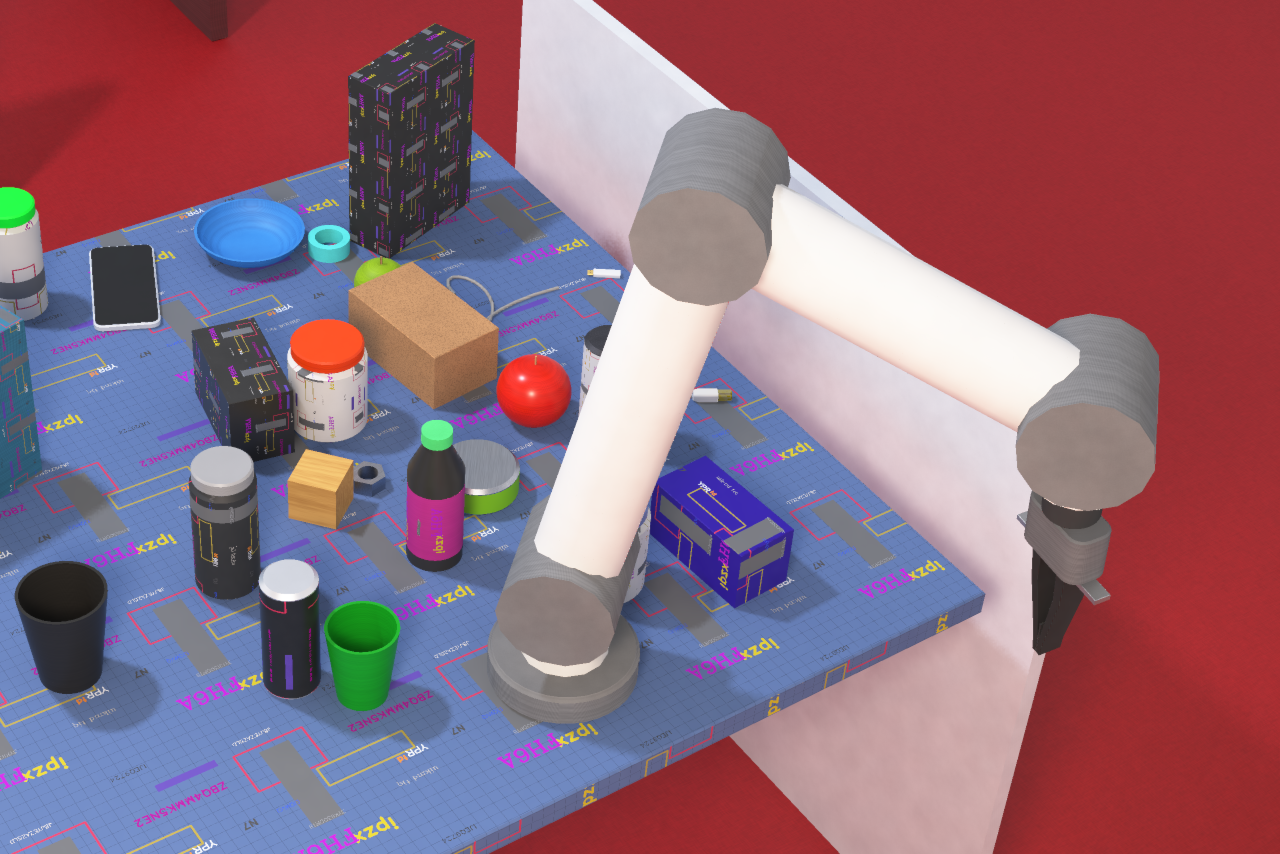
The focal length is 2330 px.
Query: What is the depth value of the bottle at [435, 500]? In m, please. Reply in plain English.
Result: The bottle at [435, 500] lies at roughly 2.22m from the camera.
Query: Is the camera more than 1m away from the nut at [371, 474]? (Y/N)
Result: Y
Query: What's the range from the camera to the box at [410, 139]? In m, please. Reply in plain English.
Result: The depth of the box at [410, 139] is 2.60m.
